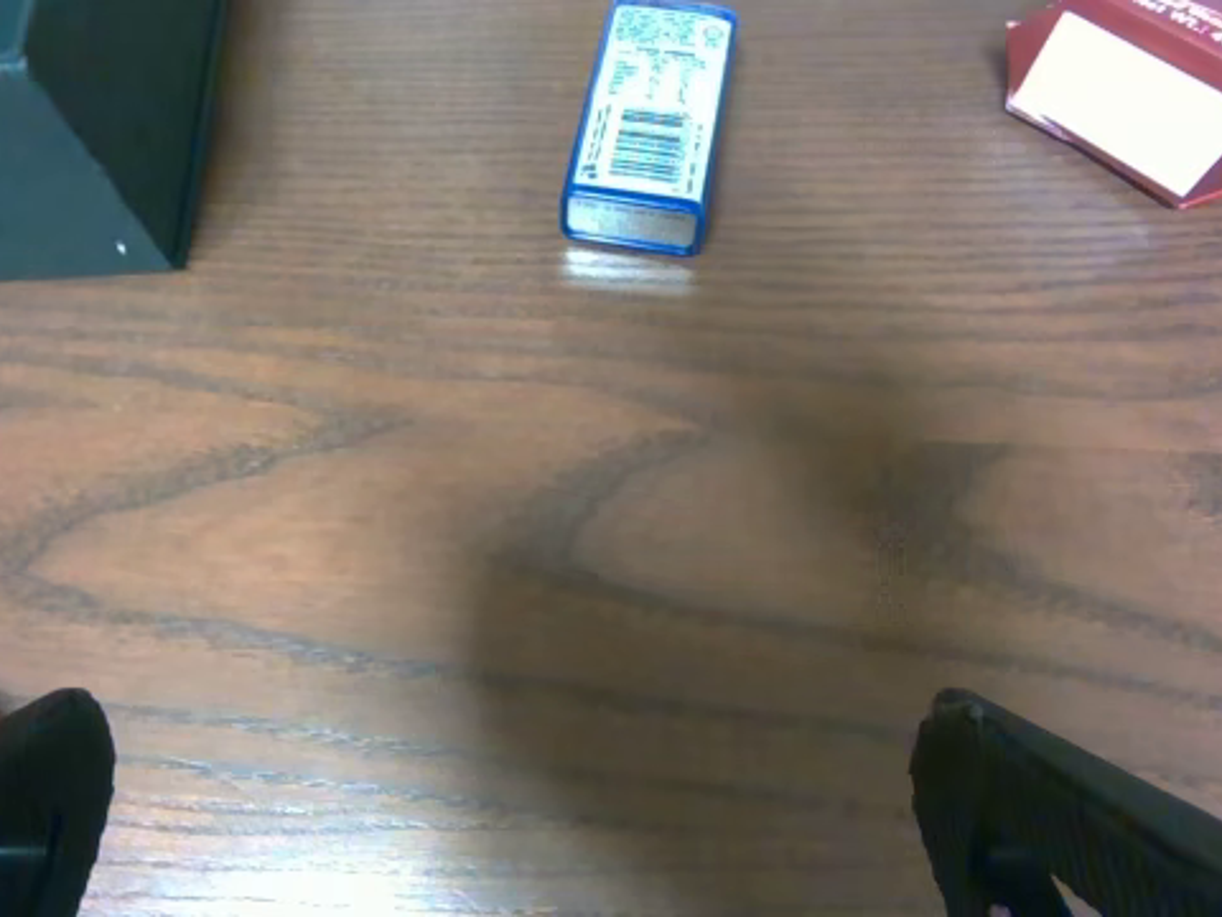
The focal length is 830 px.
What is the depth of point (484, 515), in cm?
21.3
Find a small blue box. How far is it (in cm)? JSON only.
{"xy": [655, 100], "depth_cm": 23.2}
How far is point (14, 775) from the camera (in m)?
0.078
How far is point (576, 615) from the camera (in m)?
0.202
